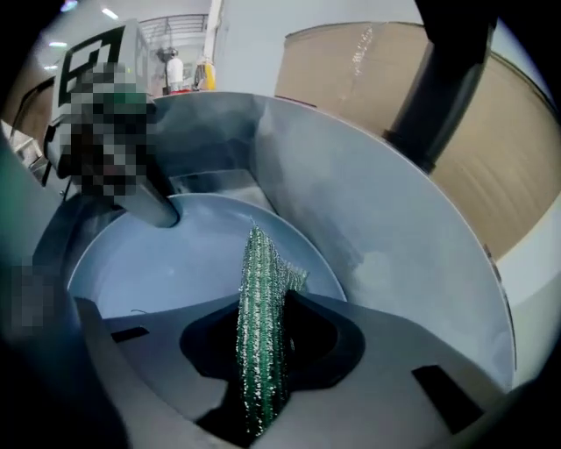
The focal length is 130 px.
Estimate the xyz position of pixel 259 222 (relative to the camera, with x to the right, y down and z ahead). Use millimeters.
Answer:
(-22, -2, 142)

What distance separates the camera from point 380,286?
0.238 ft

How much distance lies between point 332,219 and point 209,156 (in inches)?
8.69

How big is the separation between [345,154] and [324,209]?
0.149 ft

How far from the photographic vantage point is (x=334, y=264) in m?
0.110

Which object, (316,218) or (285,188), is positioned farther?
(285,188)

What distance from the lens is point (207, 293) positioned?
110 mm

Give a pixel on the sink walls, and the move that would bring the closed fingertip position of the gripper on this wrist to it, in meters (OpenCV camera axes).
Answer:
(369, 219), offset (0.063, -0.056, -0.033)

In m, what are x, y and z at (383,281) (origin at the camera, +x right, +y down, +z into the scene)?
(0.069, 0.039, 0.070)

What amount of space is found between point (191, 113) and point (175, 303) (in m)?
0.238

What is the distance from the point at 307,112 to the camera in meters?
0.089

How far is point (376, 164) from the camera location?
2.38 inches

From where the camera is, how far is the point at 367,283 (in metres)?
0.082

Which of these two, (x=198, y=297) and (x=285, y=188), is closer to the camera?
(x=198, y=297)

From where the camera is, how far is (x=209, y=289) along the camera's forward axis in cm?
11.3

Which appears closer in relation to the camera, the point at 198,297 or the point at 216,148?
the point at 198,297

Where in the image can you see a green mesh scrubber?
[260, 315]

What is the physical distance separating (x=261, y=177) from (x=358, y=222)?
163 mm

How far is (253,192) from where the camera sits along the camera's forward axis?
0.691 ft
